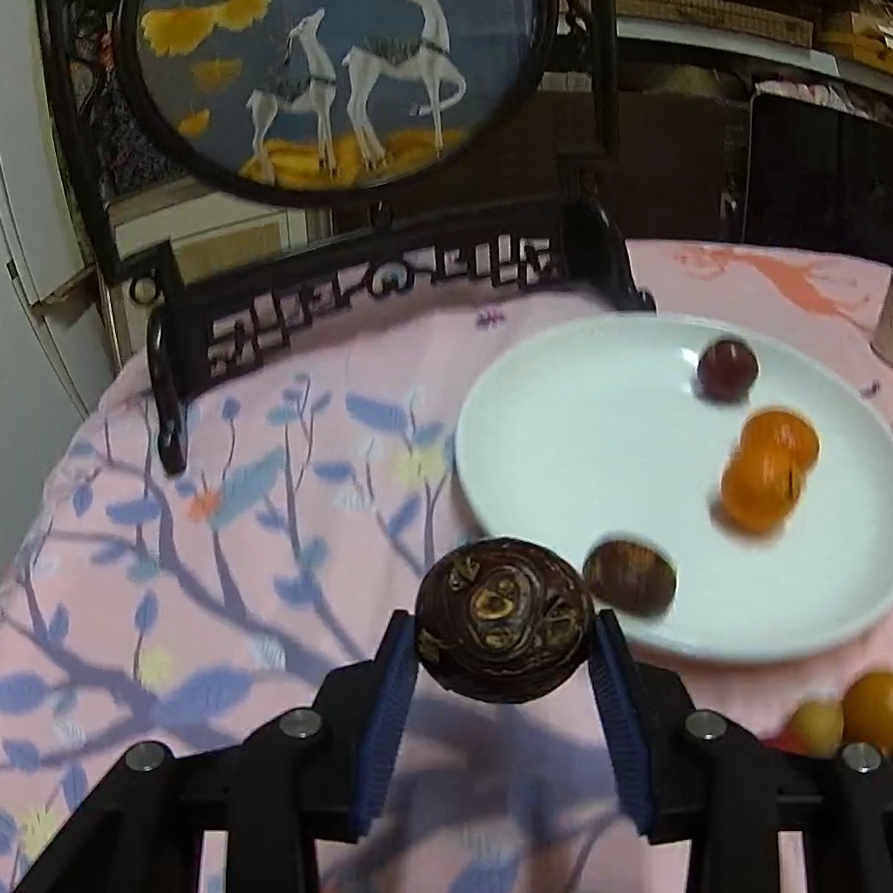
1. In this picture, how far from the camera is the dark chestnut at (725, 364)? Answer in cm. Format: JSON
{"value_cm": 30.6}
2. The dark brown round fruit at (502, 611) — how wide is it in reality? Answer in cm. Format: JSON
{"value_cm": 3.8}
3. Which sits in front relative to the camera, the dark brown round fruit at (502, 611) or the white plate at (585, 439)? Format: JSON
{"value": "dark brown round fruit"}
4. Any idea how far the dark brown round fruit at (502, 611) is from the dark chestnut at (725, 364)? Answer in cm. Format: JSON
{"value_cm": 26.0}
